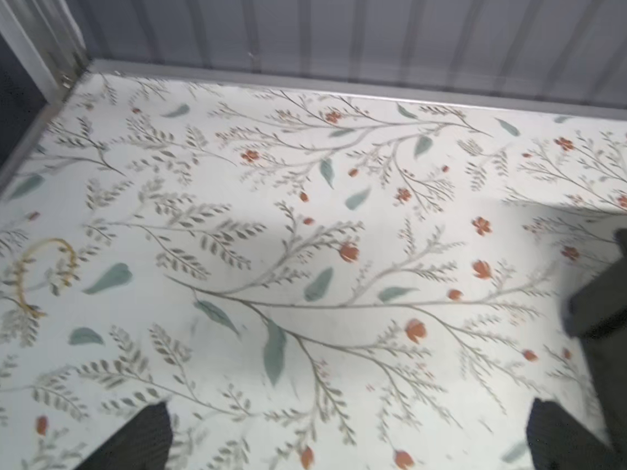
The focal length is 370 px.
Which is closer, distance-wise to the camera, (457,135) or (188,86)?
(457,135)

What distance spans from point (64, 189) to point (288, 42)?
24.4 centimetres

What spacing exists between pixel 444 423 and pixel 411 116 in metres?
0.26

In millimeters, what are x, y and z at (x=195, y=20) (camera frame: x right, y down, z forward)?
(-118, -205, 378)

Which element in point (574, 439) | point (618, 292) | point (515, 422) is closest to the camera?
point (574, 439)

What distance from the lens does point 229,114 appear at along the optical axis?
1.194 ft

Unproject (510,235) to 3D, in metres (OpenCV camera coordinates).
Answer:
(0.164, 0.000, 0.293)

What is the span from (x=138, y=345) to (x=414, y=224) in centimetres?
21.4

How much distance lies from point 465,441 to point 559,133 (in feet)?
0.98

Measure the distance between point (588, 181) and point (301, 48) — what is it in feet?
1.02

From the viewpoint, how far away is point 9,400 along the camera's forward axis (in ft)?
0.79

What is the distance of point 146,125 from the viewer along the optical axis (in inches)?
14.01

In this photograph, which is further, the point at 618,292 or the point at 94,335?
the point at 94,335

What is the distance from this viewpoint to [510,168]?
1.084ft

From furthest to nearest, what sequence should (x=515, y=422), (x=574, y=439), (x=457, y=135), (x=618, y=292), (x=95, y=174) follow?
(x=457, y=135) → (x=95, y=174) → (x=515, y=422) → (x=618, y=292) → (x=574, y=439)

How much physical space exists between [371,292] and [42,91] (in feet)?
1.29

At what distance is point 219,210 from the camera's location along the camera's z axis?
30.7 centimetres

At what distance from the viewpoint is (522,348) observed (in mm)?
249

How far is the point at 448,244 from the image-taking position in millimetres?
290

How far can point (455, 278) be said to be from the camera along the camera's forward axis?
0.28m

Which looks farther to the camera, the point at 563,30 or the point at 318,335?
the point at 563,30

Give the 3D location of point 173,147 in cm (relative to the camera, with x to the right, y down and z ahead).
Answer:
(-12.3, -7.4, 34.1)

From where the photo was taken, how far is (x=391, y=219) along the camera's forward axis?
30.2cm
